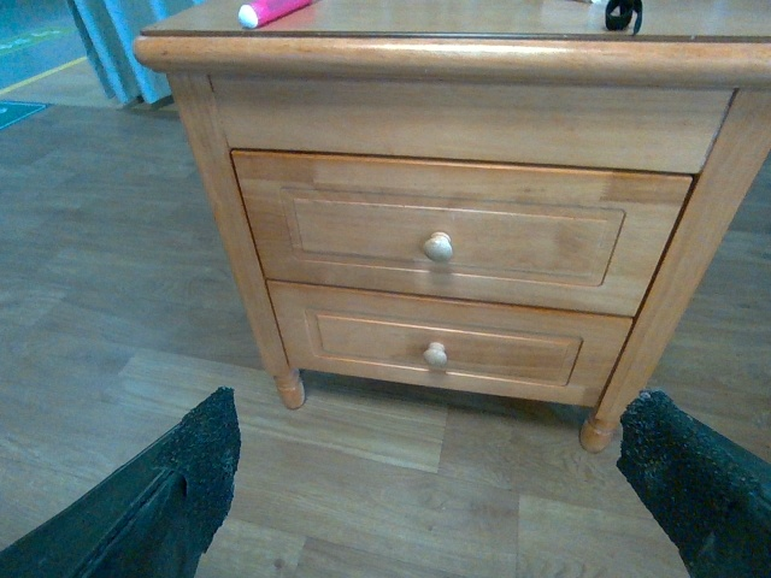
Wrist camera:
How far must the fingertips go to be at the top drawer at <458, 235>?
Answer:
0.333 metres.
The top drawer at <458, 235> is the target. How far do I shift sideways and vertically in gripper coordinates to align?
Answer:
0.054 metres right; 0.096 metres down.
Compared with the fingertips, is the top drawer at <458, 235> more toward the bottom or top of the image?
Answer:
Top.
